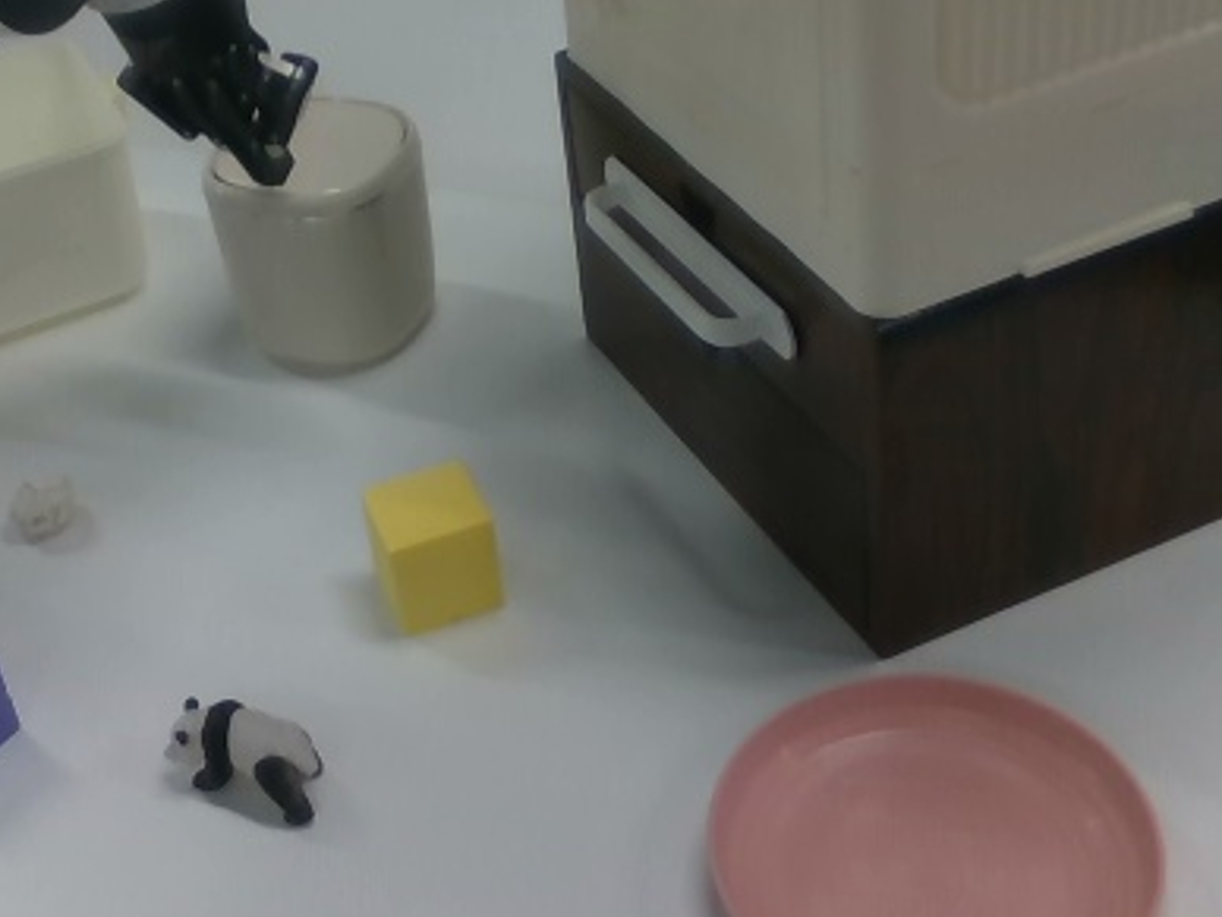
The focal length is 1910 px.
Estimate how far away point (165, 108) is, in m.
1.139
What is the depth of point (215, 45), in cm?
105.4
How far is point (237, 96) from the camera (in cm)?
110.1
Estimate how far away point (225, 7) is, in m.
1.050
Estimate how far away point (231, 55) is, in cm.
107.0
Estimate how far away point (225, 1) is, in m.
1.048
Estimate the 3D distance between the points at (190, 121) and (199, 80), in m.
0.048
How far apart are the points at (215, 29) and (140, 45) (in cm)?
4.2
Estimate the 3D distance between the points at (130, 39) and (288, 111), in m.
0.101
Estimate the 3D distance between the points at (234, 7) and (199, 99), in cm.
7.6
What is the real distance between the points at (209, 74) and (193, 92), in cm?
2.6
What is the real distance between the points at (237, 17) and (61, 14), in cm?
16.1
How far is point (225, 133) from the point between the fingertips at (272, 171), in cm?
4.9
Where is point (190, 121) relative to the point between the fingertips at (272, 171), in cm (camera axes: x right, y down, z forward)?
-4.6, -2.8, -3.3
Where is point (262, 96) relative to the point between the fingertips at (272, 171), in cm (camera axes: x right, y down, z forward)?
-0.1, -4.1, -5.3
